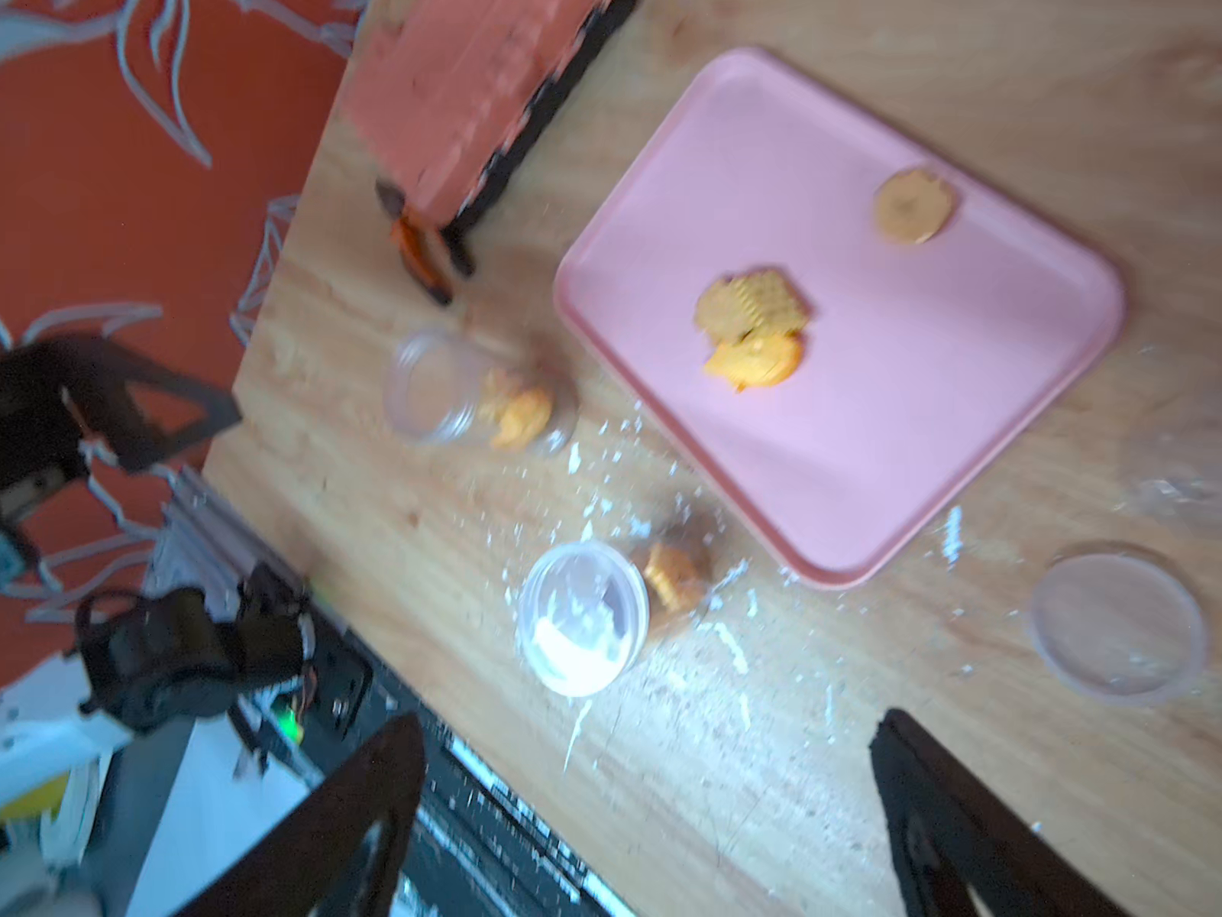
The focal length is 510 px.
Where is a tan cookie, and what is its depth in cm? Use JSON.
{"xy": [917, 199], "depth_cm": 30.1}
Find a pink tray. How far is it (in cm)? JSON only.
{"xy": [958, 326], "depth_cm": 29.5}
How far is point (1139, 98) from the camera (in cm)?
27.3
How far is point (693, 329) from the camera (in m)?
0.36
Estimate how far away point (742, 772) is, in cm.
31.7
